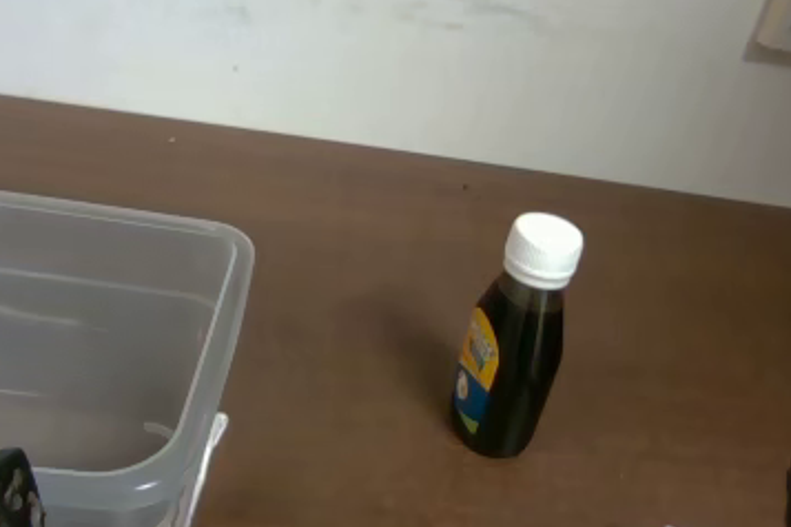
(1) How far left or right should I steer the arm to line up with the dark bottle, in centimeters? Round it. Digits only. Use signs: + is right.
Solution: 5
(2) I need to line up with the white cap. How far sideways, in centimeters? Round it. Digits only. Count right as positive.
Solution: 7
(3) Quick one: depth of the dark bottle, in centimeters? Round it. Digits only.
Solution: 31
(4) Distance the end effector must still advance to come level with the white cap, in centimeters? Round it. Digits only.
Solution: 19
